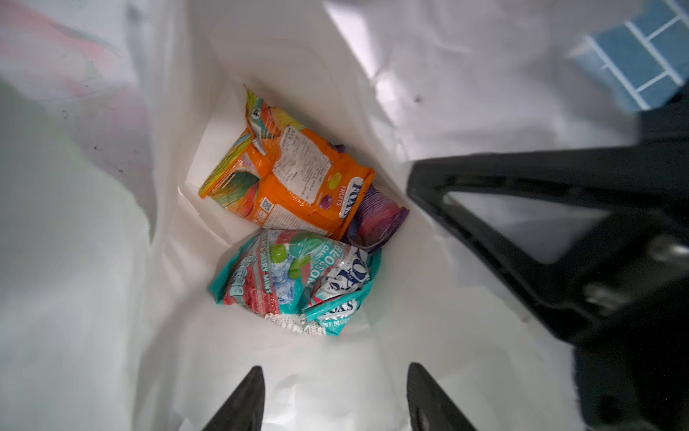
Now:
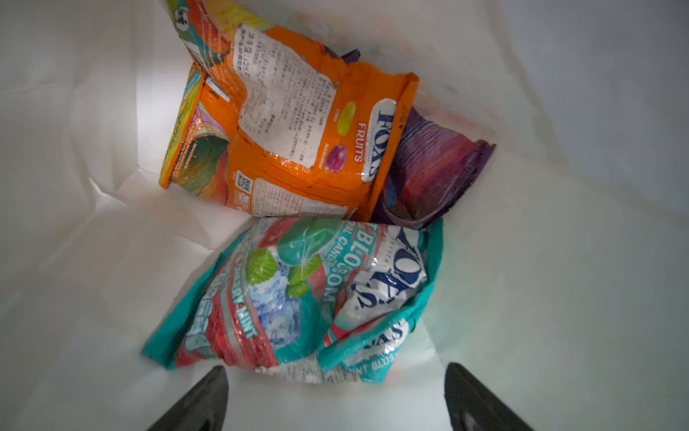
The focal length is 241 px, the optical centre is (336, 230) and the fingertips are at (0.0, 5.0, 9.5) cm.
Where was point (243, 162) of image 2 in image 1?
[270, 193]
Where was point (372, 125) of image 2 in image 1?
[349, 188]
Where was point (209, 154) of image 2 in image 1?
[241, 183]
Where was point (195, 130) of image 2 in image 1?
[237, 166]
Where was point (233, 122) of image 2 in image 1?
[265, 168]
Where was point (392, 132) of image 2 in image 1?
[359, 194]
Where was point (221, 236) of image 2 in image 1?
[236, 237]
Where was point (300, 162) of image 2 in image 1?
[306, 200]
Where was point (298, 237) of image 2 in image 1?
[302, 240]
